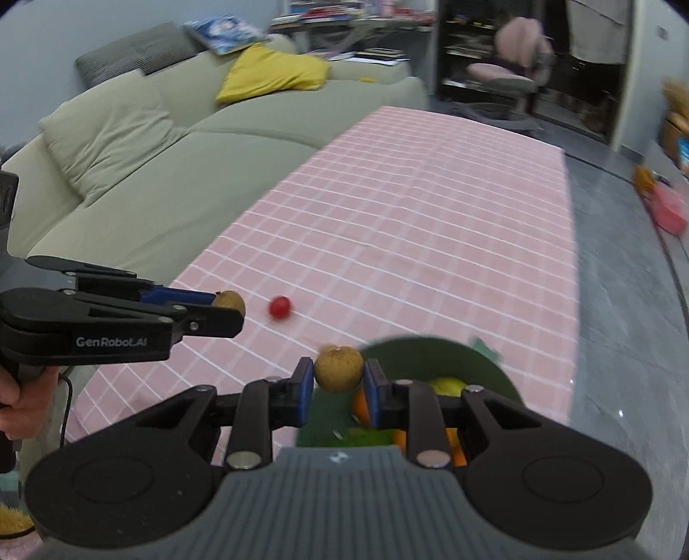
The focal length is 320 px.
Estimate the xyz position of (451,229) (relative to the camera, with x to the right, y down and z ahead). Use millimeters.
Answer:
(186, -102, 511)

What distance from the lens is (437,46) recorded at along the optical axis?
196.7 cm

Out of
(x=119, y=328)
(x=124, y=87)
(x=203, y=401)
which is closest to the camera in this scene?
(x=203, y=401)

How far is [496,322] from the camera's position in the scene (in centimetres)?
38.5

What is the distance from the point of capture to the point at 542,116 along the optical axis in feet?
7.136

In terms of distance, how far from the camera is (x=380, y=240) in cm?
50.1

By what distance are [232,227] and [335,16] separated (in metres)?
1.527

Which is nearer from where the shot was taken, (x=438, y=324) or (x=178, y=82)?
(x=438, y=324)

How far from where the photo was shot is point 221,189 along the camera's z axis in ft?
2.149

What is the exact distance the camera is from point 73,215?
67.7 centimetres

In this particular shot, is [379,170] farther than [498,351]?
Yes

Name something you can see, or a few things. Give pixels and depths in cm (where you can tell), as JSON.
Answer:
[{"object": "pink chair", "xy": [508, 69]}, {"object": "beige sofa", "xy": [129, 172], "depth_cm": 75.4}, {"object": "yellow cushion", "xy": [271, 76], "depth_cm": 109.8}, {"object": "green bowl", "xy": [435, 347], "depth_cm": 28.6}]

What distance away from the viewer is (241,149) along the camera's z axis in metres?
0.792

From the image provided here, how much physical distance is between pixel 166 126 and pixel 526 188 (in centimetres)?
105.7

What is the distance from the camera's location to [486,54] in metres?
1.846

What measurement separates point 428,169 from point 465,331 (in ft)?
1.354

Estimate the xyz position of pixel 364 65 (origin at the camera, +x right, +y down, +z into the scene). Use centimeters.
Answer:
(11.5, -106.6, 126.0)

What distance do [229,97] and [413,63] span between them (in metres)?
1.848
